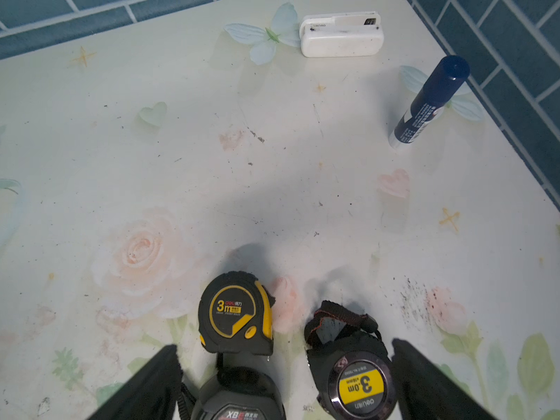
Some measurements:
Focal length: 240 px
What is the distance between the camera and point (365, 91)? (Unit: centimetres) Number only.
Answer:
31.4
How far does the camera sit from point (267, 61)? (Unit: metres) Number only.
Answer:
0.329
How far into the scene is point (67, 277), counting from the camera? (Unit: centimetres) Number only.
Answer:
23.5
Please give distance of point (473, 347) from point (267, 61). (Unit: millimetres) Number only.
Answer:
385
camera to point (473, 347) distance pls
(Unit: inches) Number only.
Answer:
8.6
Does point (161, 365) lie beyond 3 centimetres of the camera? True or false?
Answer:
true
